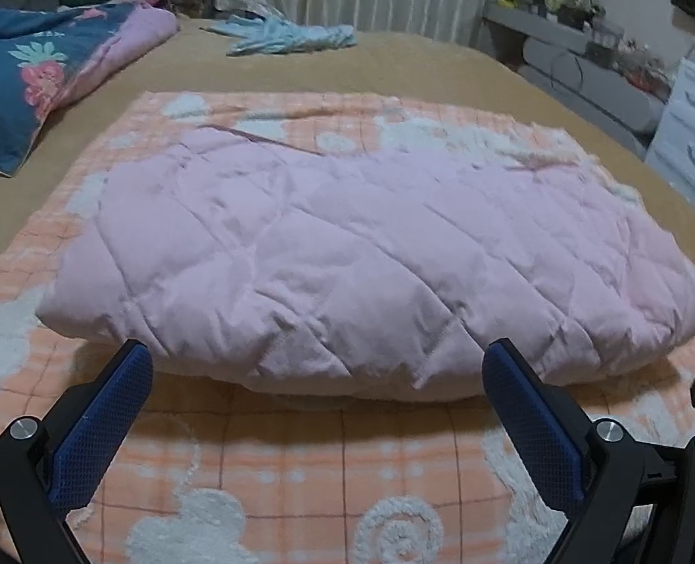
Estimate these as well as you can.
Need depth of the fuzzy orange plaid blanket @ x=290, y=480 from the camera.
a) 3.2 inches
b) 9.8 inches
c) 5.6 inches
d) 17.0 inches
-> b
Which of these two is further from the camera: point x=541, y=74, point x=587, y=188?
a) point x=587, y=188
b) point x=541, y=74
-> b
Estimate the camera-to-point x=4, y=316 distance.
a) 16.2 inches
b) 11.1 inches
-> b
